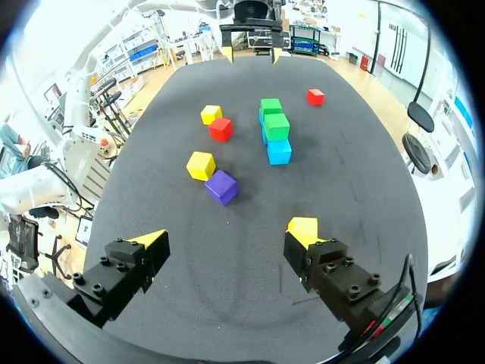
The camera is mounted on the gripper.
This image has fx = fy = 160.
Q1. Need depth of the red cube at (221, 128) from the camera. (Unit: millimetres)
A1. 257 millimetres

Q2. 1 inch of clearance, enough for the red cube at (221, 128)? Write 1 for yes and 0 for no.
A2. 0

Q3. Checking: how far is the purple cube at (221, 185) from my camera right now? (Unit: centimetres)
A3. 19.8 centimetres

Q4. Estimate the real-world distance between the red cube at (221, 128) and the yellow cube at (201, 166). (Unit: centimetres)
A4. 8.1 centimetres

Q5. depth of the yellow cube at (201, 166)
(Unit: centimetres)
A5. 21.7 centimetres

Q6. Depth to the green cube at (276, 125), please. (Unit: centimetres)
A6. 20.4 centimetres

